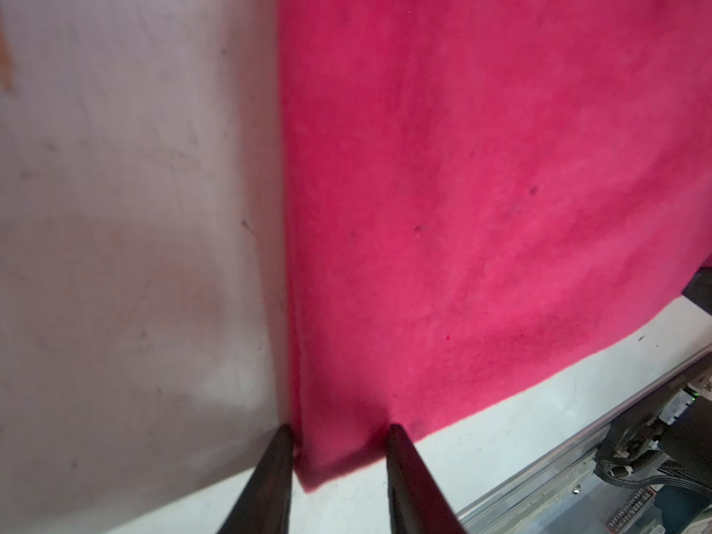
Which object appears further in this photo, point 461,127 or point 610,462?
point 610,462

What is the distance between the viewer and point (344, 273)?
73mm

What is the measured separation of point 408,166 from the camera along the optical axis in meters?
0.063

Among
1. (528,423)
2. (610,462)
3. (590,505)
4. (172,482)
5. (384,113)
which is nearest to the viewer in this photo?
(384,113)

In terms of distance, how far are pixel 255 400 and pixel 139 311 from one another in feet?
0.123

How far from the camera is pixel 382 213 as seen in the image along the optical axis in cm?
6.7

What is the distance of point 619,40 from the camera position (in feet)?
0.227

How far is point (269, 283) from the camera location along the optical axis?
0.071m

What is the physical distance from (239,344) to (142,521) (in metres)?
0.054

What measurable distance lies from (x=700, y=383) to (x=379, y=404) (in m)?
0.432

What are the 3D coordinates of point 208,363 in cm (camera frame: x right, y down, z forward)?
(-3.4, 2.1, 7.2)

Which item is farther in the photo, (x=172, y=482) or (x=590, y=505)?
(x=590, y=505)

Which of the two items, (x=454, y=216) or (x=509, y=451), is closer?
(x=454, y=216)

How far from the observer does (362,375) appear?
3.61 inches

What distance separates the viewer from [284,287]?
7.4 centimetres

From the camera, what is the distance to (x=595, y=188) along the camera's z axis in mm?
85

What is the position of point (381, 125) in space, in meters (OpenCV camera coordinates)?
(0.004, -0.024, 0.057)

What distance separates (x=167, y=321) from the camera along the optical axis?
6.4 cm

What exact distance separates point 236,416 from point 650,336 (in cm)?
27.7

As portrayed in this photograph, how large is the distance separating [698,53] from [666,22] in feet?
0.062

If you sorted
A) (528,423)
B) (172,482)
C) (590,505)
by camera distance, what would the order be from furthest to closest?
(590,505) > (528,423) > (172,482)

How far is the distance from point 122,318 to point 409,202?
0.198 ft

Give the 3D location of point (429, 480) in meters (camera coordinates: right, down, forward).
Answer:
(0.016, 0.044, 0.073)
